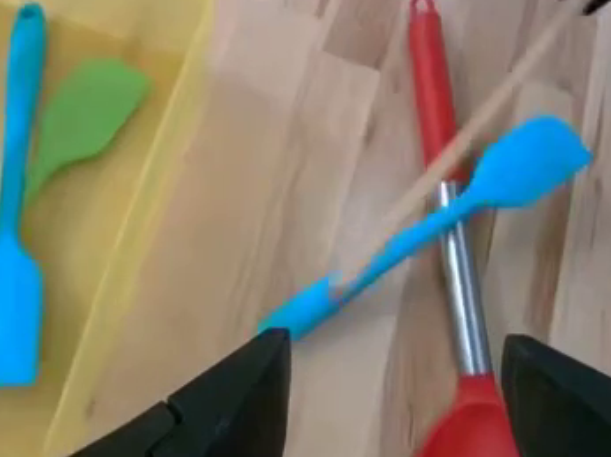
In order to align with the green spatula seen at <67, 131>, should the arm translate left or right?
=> Left.
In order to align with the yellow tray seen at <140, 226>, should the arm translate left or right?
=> Left.
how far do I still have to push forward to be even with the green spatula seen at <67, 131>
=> 212 mm.
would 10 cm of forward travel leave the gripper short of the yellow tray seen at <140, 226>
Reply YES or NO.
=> YES.
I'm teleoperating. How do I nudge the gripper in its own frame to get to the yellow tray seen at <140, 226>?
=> 119 mm left; 27 mm down; 192 mm forward.
